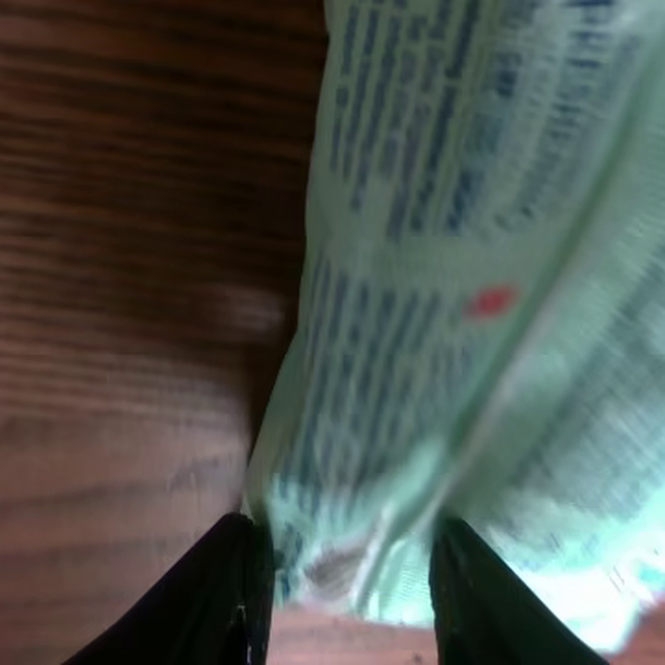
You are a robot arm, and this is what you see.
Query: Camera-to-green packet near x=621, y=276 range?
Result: 0.087 m, roughly.
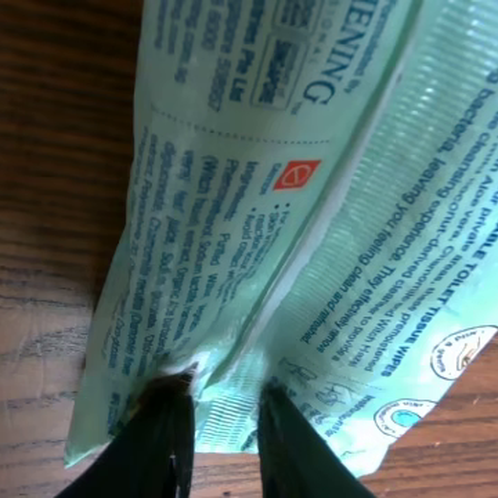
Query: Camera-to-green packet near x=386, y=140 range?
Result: 0.069 m, roughly.
